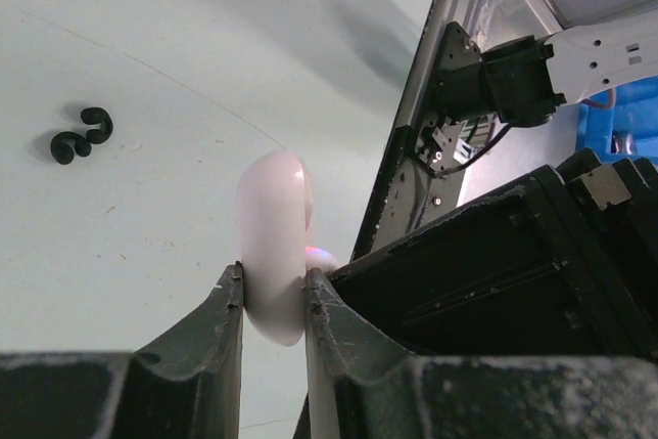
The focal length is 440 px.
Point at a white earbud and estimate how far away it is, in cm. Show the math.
Location: (273, 198)
Endpoints: (278, 152), (297, 341)
Span in pixels = sqrt((297 - 278)^2 + (341 - 152)^2) = 190 px
Actual span ≈ 6.3 cm
Depth = focal length * actual span / span in pixels = 440 * 6.3 / 190 = 14.6 cm
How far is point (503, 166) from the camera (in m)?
0.636
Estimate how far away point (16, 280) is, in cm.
30.1
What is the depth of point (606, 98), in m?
0.732
